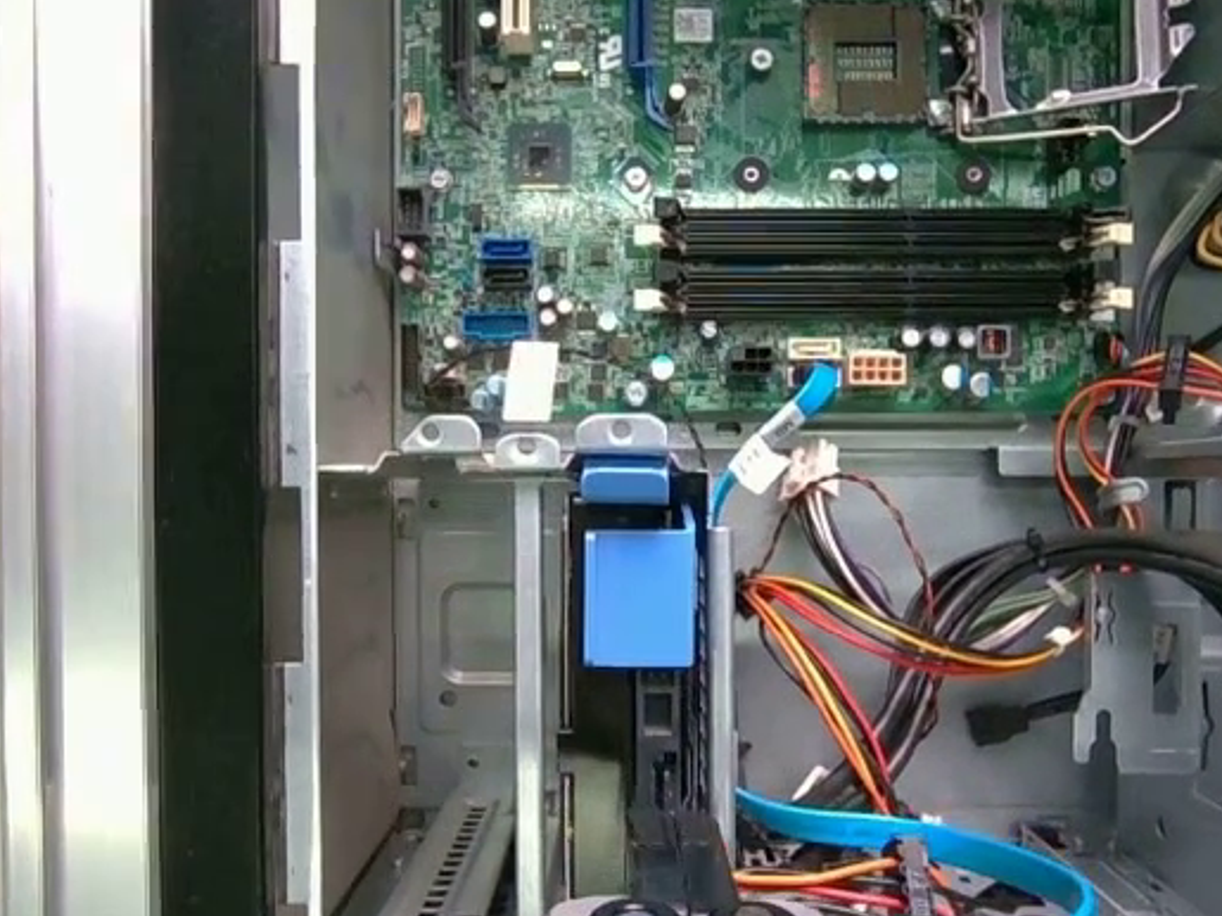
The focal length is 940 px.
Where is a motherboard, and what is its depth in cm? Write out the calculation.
Pixel: (691, 167)
Endpoints: (399, 166), (1121, 166)
Span in the image = 1121 − 399 = 722 px
Real span ≈ 25.1 cm
Distance = focal length × real span / span in the image = 940 × 25.1 / 722 = 32.7 cm
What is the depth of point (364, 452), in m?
0.30
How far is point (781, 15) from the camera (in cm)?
32.4
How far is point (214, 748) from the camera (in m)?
0.17
